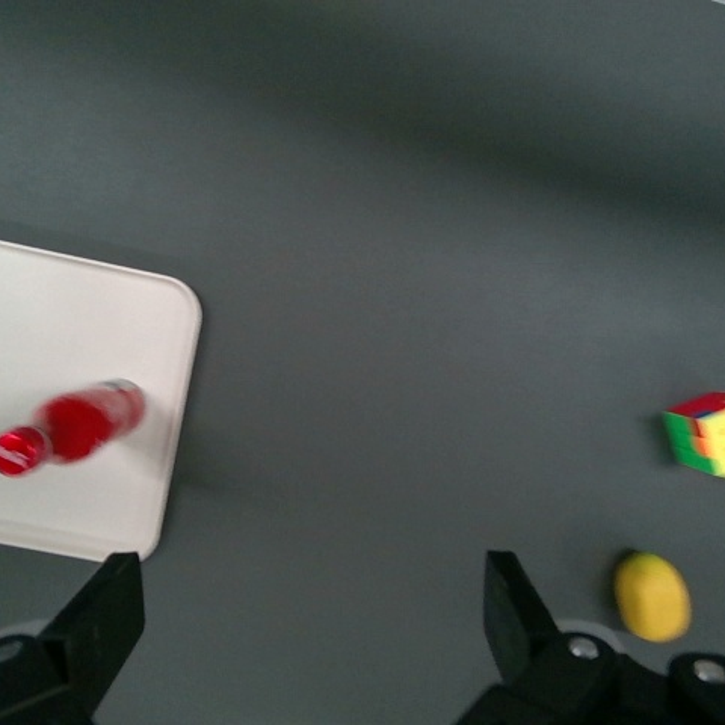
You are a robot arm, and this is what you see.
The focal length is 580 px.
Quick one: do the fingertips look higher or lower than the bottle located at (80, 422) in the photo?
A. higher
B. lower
B.
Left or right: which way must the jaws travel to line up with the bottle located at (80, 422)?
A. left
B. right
A.
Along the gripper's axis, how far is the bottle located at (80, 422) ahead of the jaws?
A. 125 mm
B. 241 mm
B.
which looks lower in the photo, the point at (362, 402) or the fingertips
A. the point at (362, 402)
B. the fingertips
B.
